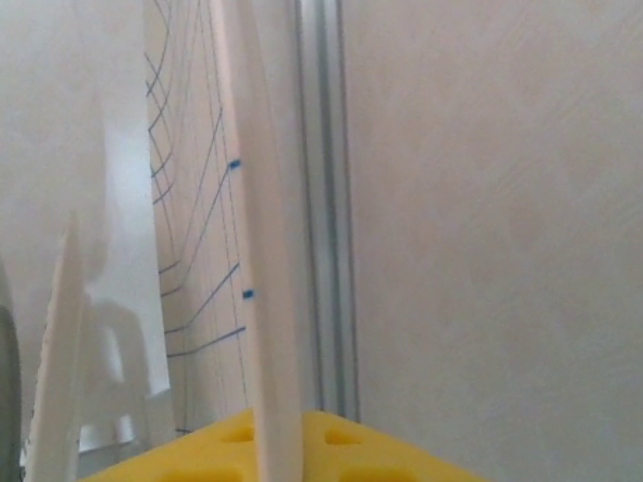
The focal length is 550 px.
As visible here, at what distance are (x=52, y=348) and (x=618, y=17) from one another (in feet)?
0.795

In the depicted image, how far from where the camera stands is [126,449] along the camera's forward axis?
40.0 cm

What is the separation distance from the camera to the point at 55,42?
1.211 ft

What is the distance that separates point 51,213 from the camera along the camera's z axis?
0.398 meters

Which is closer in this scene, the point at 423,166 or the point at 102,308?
the point at 423,166

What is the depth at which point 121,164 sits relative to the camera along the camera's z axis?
411 millimetres

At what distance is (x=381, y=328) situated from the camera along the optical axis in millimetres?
460

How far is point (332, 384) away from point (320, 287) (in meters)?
0.097

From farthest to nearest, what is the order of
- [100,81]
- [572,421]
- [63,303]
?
[100,81], [572,421], [63,303]

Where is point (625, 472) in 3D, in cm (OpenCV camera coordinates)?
(13.7, 10.4, 26.0)

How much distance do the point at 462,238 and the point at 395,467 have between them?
0.918 feet

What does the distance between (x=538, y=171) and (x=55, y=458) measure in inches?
9.40

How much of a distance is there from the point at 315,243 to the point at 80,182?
0.643 ft

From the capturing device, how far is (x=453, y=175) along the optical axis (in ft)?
1.105

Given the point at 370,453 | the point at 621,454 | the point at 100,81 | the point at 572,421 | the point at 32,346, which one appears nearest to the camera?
the point at 370,453

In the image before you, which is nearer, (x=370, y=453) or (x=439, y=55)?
(x=370, y=453)

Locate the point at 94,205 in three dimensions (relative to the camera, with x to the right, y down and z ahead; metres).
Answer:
(-0.174, -0.027, 0.410)

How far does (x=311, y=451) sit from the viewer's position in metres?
0.074

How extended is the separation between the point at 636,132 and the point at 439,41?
13.7 cm

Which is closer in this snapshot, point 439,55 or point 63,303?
point 63,303

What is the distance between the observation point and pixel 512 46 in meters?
0.275

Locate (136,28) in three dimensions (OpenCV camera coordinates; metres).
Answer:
(-0.135, -0.156, 0.390)

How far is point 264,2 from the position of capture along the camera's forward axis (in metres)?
0.428
